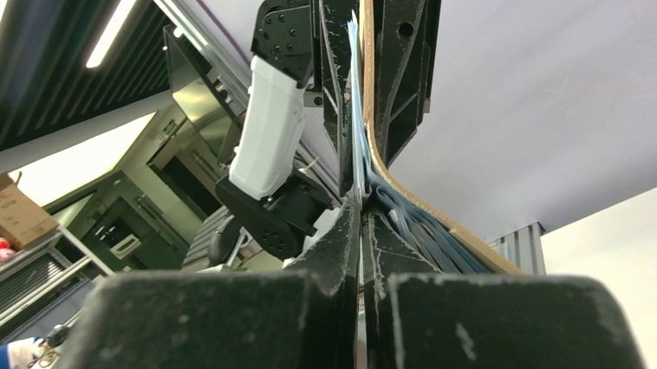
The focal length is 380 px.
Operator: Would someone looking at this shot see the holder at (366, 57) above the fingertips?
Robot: Yes
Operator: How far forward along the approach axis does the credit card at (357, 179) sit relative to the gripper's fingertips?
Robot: About 7 mm
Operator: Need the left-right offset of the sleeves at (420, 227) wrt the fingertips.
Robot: Right: 19 mm
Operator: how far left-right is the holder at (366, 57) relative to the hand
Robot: Right: 2 mm
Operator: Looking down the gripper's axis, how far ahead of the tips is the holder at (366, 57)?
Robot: About 60 mm
